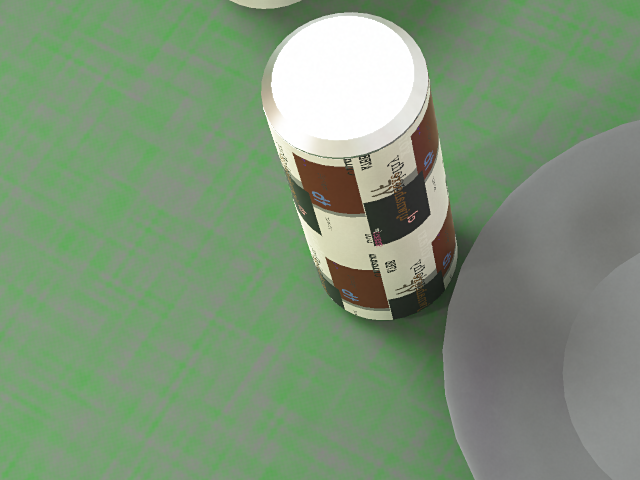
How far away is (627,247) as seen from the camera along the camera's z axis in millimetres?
688

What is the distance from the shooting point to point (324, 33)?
594 mm

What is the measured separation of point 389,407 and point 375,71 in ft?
0.483

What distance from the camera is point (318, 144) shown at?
0.578 m

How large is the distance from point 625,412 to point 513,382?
4.1 centimetres

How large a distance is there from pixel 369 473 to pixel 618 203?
0.135 m

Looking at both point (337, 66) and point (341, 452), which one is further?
point (341, 452)

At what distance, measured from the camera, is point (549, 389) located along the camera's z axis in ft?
2.188

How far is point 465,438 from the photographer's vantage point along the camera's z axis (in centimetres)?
64.4

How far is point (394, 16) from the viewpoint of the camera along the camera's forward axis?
2.469ft

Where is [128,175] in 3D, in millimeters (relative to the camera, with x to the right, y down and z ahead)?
(-75, -25, 737)

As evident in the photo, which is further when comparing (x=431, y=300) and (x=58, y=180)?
(x=58, y=180)

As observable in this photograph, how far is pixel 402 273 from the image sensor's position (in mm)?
657

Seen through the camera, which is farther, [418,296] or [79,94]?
[79,94]

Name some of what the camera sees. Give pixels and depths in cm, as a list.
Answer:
- can (363, 162): 58.2 cm

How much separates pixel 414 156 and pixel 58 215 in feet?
0.628

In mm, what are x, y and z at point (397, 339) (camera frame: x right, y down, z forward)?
(29, 37, 690)

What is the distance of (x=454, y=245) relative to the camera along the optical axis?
2.246 feet
